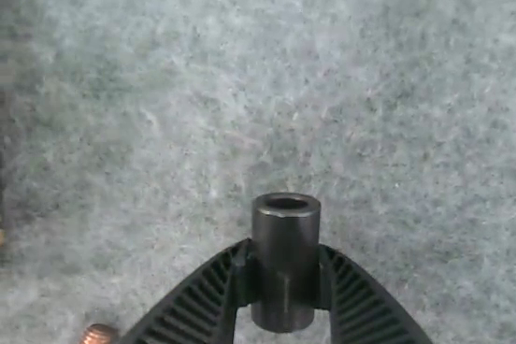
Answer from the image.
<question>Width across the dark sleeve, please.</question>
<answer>1.7 centimeters</answer>
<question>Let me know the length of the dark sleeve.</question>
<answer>4.0 centimeters</answer>
